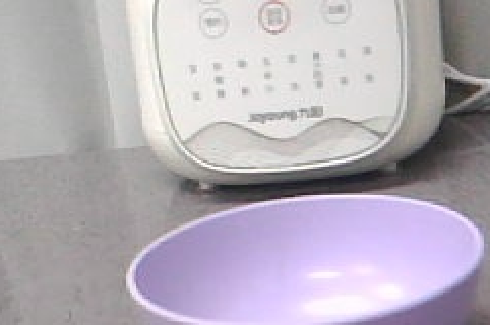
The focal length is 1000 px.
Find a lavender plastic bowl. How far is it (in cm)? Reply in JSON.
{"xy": [305, 279], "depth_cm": 43.3}
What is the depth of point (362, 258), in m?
0.429
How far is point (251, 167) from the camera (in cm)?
62.0
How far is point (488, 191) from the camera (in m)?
0.601
